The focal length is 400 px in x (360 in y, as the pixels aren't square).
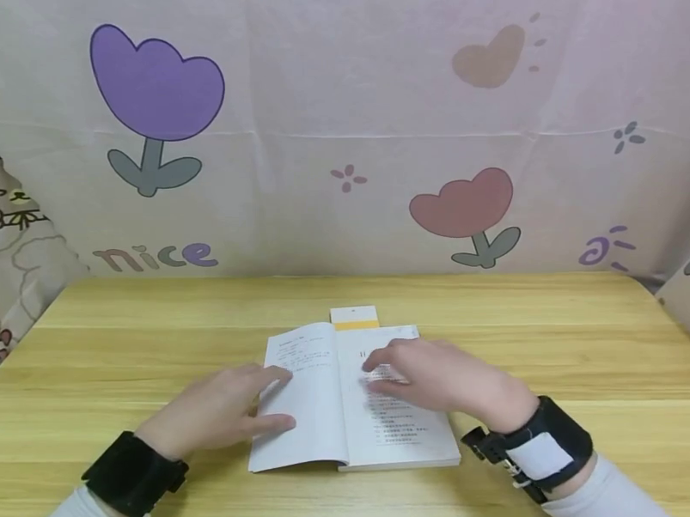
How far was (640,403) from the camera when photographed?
1.704 feet

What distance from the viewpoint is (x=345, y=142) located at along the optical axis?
1.659 ft

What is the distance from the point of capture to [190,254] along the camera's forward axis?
65.1cm

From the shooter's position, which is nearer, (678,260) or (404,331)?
(404,331)

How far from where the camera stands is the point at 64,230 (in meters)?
0.59

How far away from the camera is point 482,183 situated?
0.58 metres

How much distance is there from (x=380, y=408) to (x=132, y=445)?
10.60 inches

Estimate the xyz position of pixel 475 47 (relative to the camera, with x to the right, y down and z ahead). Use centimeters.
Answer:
(13.9, -25.2, 43.9)

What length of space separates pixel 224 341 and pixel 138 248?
22.6 cm

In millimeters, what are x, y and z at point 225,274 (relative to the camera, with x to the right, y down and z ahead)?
(-212, 32, 692)

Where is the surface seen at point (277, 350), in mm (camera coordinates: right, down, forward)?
(-95, 144, 556)

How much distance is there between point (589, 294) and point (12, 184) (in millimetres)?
888

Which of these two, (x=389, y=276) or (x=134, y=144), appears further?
(x=389, y=276)

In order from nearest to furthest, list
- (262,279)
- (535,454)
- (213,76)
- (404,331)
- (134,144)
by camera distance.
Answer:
(535,454), (213,76), (134,144), (404,331), (262,279)

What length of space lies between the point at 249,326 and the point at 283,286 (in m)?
0.10

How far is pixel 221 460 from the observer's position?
436 mm

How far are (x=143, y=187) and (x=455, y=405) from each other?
48.8 cm

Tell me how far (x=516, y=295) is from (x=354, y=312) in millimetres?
270

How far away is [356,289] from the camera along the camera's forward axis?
2.215 ft

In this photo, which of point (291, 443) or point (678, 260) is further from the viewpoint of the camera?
point (678, 260)

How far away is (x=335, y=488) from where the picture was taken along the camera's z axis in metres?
0.41

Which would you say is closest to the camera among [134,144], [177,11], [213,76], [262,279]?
[177,11]

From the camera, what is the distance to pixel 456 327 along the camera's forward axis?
605 millimetres
